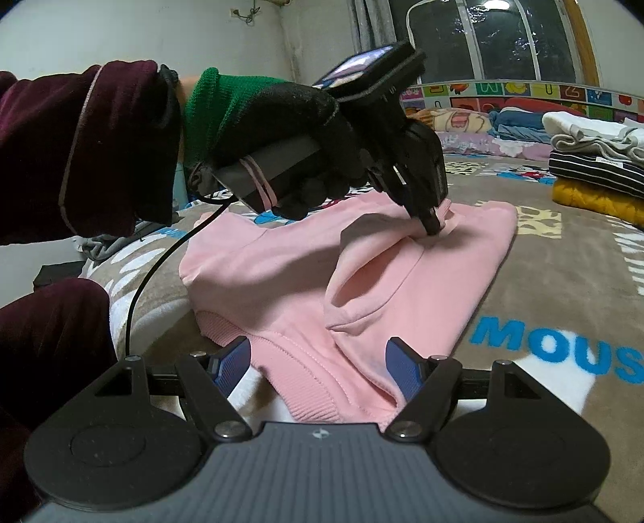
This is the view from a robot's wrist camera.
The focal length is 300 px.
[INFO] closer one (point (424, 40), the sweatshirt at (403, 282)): the sweatshirt at (403, 282)
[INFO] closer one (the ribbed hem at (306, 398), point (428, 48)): the ribbed hem at (306, 398)
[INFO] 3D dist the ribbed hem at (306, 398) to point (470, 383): 8.4 cm
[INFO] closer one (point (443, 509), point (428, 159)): point (443, 509)
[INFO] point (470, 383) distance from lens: 8.1 cm
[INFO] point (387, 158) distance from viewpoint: 22.0 cm
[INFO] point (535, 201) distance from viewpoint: 37.2 cm
